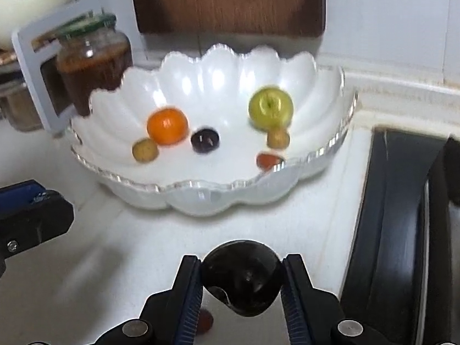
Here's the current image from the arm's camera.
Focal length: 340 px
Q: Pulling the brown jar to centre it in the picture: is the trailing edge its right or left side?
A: left
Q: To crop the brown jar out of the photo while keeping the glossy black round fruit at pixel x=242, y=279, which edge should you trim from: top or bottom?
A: top
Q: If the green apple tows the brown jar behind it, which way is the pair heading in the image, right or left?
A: right
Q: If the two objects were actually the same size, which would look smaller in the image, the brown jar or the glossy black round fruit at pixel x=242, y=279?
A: the brown jar
